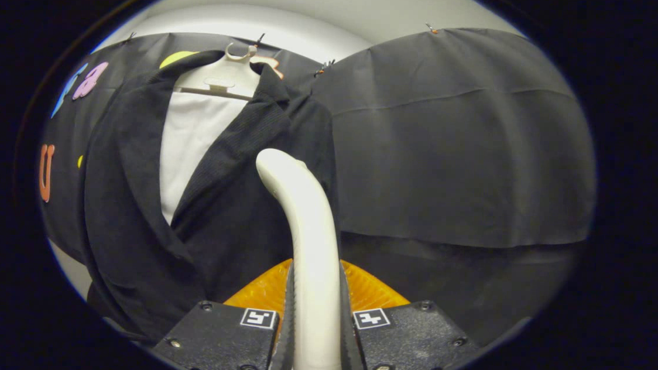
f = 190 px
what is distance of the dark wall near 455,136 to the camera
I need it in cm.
31.1 centimeters.
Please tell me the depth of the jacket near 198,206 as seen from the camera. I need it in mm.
169 millimeters.
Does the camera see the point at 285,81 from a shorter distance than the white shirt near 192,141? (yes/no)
No.
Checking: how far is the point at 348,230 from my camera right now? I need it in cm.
49.5 centimeters.
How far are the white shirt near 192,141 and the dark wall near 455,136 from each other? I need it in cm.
45.1 centimeters.
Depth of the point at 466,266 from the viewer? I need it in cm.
26.0 centimeters.
